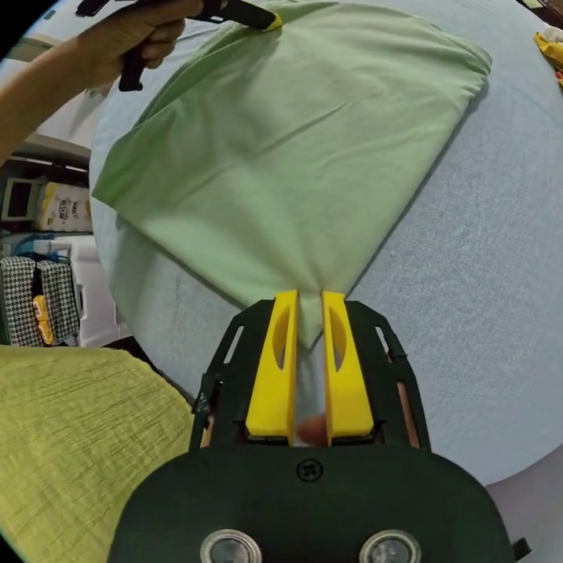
Operator: Between point (415, 360) and point (126, 243), what's closest to the camera? Tell me briefly.
Robot: point (415, 360)
Operator: Please report the distance between the lens and point (380, 163). Use inches. Tell me briefly.
Robot: Roughly 6.7 inches.
Operator: Relative to the camera, is point (160, 279) farther off than point (290, 263)?
Robot: yes
Operator: Depth to point (239, 208), please. Use inches. Tell me briefly.
Robot: Estimated at 8.1 inches.
Operator: what is distance of point (378, 148) to the camera
Use inches. Tell me briefly.
Robot: Its depth is about 6.7 inches.
